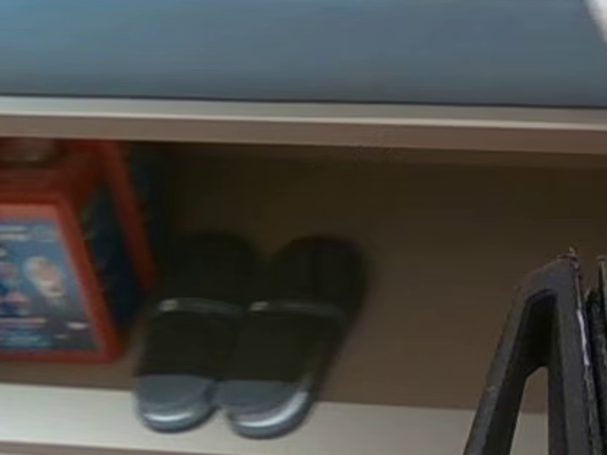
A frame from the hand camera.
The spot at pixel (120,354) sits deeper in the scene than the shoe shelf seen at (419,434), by 0.135m.
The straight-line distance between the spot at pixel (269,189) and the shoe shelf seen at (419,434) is 0.454m.
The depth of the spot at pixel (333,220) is 1.156m.
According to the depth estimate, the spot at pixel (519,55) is 0.605m from the camera.
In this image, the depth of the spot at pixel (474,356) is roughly 0.927m.
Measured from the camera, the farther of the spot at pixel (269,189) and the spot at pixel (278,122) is the spot at pixel (269,189).
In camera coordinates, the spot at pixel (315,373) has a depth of 0.925m.
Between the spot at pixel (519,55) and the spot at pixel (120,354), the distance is 0.564m.
